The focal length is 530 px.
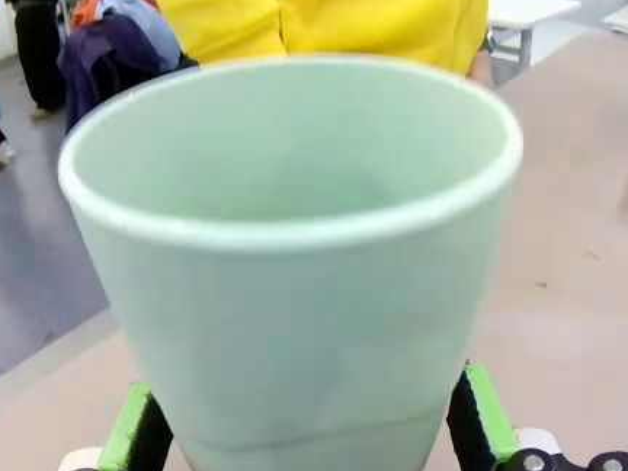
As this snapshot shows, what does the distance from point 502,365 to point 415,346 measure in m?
0.193

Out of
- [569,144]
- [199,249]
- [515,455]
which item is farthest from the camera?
[569,144]

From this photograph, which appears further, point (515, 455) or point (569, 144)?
point (569, 144)

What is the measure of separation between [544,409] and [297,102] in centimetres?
18.7

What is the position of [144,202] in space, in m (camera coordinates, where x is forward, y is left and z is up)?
(0.122, 0.041, 0.008)

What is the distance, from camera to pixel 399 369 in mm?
86

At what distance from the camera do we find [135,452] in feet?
0.338

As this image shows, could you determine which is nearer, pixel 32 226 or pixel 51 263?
pixel 51 263

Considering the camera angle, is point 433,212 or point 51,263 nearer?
point 433,212

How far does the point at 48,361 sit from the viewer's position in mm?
1470

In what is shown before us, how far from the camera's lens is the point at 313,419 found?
0.088 m

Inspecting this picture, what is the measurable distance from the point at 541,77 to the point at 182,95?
0.638m

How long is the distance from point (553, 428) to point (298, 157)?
0.577ft

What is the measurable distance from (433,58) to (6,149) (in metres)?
2.986

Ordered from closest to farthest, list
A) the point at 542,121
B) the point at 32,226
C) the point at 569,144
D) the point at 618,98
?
the point at 569,144 < the point at 542,121 < the point at 618,98 < the point at 32,226

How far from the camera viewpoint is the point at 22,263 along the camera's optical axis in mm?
1922

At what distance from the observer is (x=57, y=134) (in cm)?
307.0

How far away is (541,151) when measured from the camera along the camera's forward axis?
0.457 meters

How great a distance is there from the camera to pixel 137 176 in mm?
120

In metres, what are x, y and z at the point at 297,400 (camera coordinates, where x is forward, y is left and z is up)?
(0.084, 0.002, -0.027)

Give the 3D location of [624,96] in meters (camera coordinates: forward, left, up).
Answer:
(0.585, -0.404, 0.175)

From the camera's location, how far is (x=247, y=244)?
65mm

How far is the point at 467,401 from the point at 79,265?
200.9 centimetres
